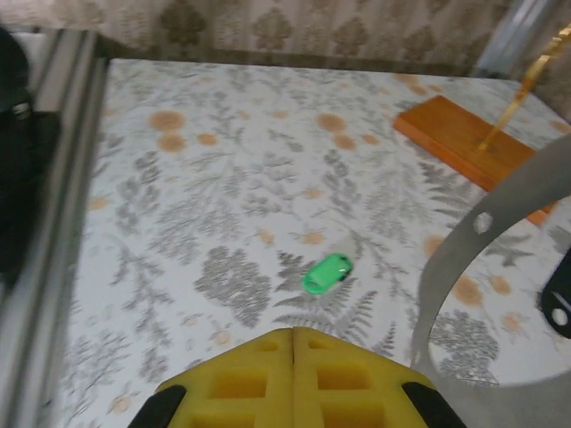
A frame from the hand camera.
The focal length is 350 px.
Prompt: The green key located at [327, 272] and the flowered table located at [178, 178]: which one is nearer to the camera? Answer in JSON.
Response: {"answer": "green key"}

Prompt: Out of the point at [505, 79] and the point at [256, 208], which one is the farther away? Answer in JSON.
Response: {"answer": "point at [505, 79]"}

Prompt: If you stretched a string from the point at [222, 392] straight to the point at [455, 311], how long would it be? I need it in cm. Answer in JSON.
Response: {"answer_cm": 27.9}

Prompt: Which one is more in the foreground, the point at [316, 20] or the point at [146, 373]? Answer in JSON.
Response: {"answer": "point at [146, 373]"}

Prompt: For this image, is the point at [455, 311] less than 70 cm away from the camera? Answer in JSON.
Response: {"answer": true}

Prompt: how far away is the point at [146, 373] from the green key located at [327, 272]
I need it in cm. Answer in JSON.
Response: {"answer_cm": 15.2}

